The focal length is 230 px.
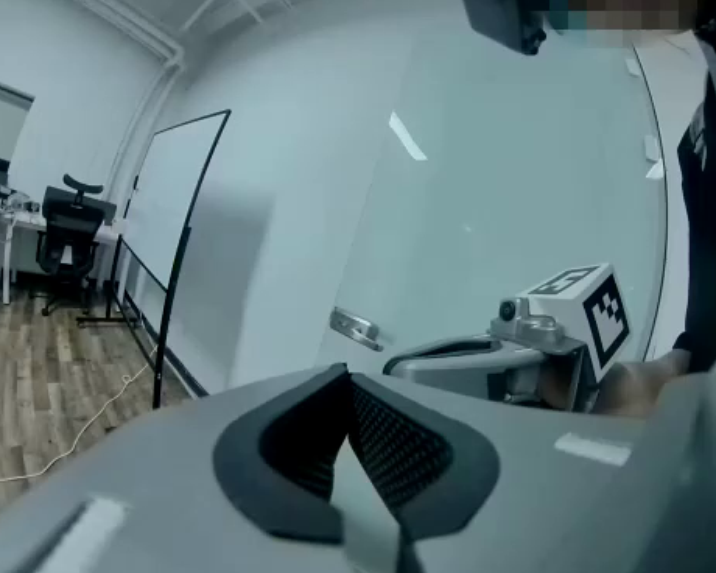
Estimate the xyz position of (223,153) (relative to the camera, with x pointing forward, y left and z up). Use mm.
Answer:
(1592, 1129, 1093)

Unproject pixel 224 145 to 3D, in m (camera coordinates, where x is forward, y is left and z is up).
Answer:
(1.607, 1.139, 1.183)

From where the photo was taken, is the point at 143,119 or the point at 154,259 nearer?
the point at 154,259

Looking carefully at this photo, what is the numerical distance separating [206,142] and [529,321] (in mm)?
1510

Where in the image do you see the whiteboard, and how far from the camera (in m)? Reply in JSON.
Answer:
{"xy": [181, 232], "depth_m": 0.904}

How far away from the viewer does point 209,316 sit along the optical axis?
1.309 meters

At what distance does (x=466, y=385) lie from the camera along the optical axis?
0.152m

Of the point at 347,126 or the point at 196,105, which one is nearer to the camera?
the point at 347,126

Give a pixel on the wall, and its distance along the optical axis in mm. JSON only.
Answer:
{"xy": [299, 172], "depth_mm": 1257}

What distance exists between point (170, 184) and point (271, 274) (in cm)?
82.9

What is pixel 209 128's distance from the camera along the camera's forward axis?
1016 millimetres

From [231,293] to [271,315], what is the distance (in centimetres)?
33.1

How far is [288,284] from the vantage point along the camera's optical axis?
1.152 metres

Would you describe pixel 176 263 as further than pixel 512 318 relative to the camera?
Yes

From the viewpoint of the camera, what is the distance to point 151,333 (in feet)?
4.897

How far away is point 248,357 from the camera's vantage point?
117.3 centimetres

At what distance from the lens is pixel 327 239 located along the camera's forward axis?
112.5 cm

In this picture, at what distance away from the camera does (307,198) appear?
3.948 feet
